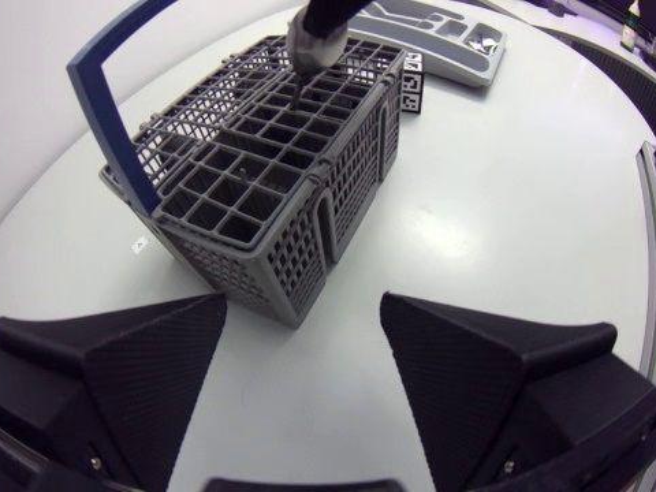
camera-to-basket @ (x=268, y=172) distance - 15 cm.
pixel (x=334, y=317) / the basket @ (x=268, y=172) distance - 13 cm.
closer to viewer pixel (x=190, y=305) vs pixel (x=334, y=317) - Pixel (x=190, y=305).
